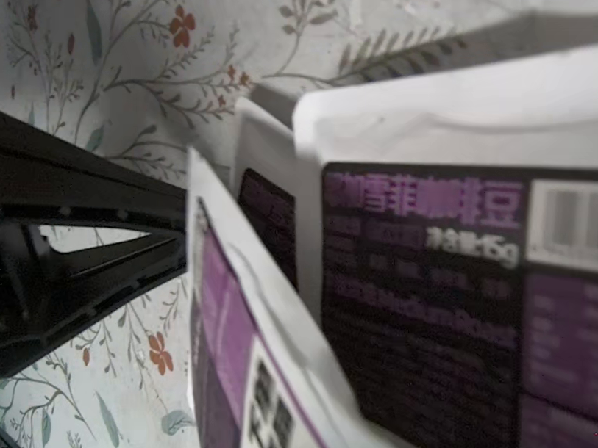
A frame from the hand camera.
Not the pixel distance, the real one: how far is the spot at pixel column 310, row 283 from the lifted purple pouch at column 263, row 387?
I'd say 2.8 centimetres.

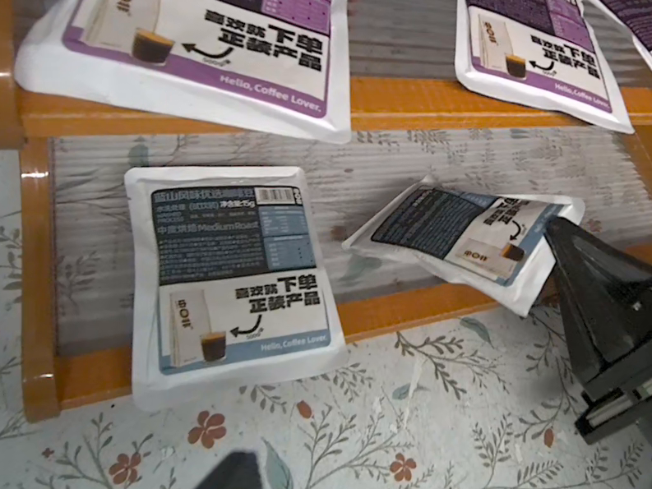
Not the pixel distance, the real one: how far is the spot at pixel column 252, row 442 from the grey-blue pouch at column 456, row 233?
I'd say 14.6 centimetres.

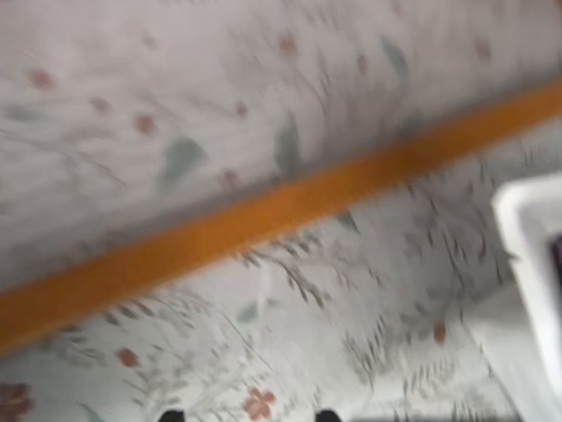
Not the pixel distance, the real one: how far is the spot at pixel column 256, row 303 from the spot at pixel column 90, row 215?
I'd say 8.8 centimetres.

